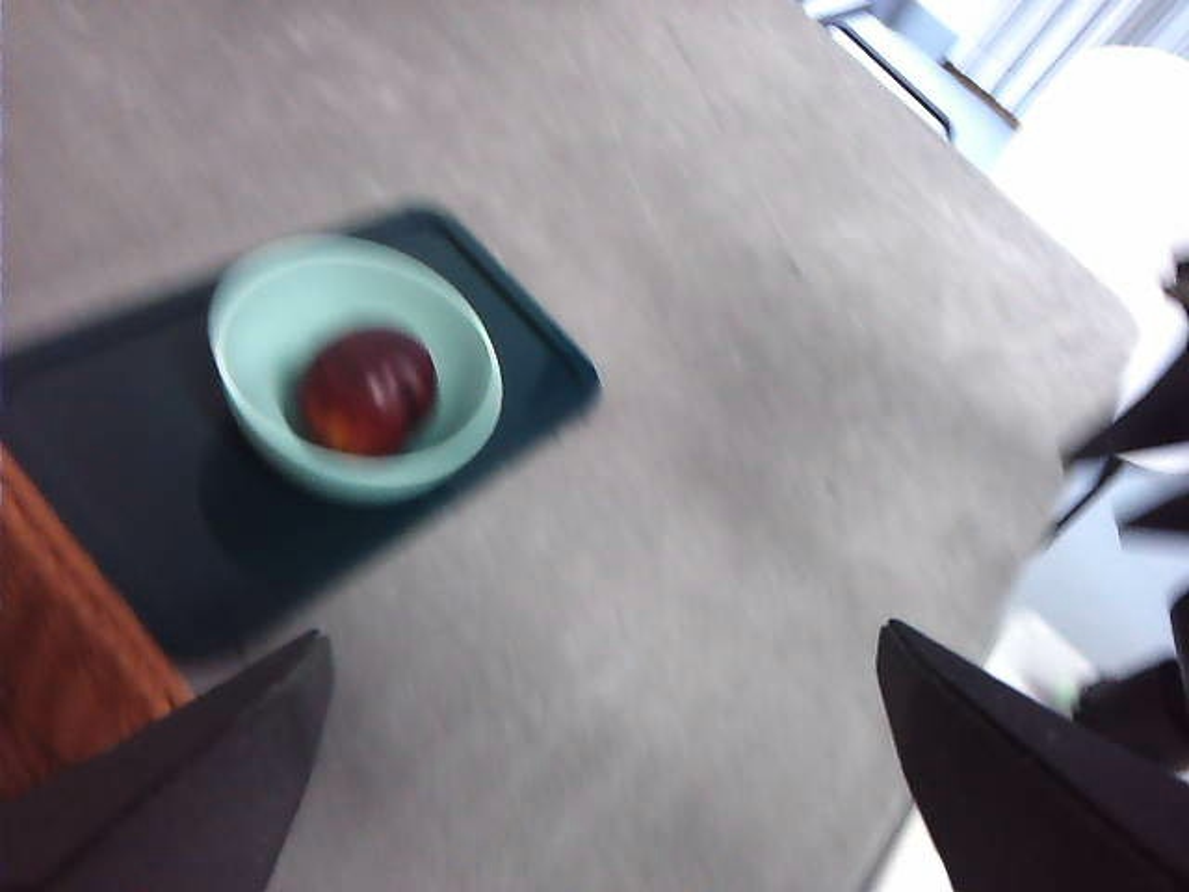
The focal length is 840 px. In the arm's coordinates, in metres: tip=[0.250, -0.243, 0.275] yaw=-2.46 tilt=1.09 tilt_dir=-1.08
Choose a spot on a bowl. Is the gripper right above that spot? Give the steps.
Bowl: pixel (261, 300)
Spot straight below the gripper: below the picture
Gap right in the picture ≈ -0.101 m
Gap up in the picture ≈ 0.234 m
Picture right, in the arm's axes = (cos(yaw), sin(yaw)) = (cos(-2.46), sin(-2.46)) = (-0.777, -0.630)
Picture up, in the arm's axes = (-sin(yaw), cos(yaw)) = (0.630, -0.777)
Move = gap right × picture right + gap up × picture up = -0.101 × (-0.777, -0.630) + 0.234 × (0.630, -0.777) = (0.226, -0.118) m
New position = tip + move = (0.250, -0.243) + (0.226, -0.118) = (0.476, -0.361) m
Distance to move = √(0.226² + (-0.118)²) = 0.255 m
Lined up (within 0.02 m)? 0.255 ≥ 0.02, so no
